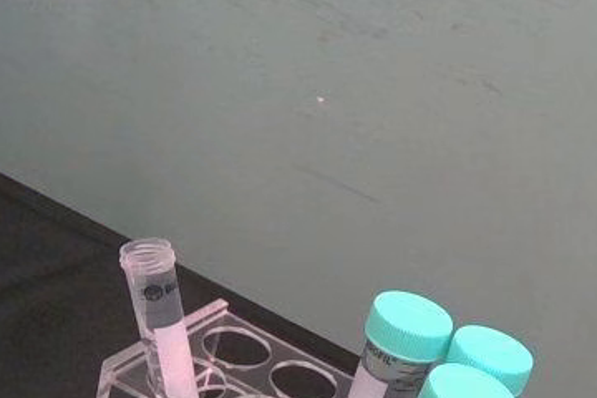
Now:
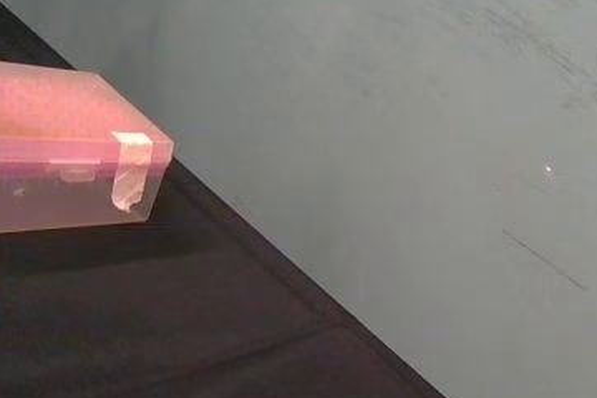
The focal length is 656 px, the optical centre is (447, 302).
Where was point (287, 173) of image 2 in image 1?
[79, 154]
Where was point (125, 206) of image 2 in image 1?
out of view
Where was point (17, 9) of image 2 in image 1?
out of view
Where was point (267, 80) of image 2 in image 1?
[33, 64]
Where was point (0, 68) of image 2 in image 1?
out of view
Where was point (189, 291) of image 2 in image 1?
out of view
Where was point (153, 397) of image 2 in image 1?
out of view
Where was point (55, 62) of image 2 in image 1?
out of view
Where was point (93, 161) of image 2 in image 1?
out of view
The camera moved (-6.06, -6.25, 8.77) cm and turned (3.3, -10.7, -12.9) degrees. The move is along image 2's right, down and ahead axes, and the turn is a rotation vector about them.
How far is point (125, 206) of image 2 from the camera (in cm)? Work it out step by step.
Same point in image 1: out of view, so can't triangulate
Depth ≈ 36.7 cm
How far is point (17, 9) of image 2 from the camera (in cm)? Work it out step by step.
Same point in image 1: out of view, so can't triangulate
Depth ≈ 111.4 cm
